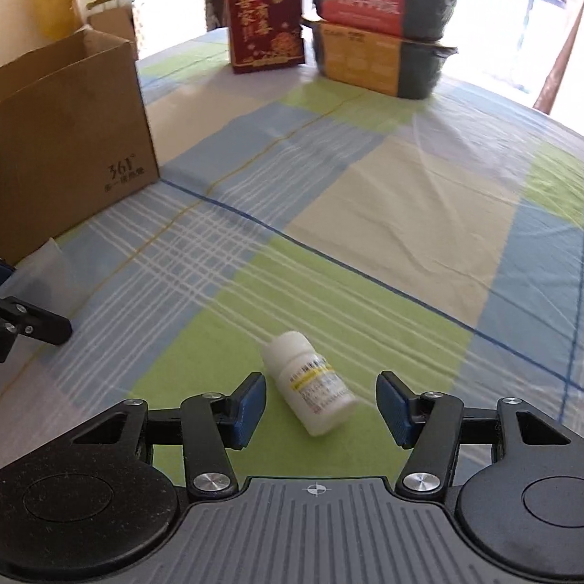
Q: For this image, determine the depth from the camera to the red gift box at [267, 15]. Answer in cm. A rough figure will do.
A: 37 centimetres
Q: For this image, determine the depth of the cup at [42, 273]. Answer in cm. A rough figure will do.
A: 17 centimetres
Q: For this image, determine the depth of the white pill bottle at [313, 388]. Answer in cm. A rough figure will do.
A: 16 centimetres
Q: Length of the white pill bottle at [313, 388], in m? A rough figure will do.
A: 0.05 metres
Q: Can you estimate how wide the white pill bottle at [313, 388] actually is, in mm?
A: 27 millimetres
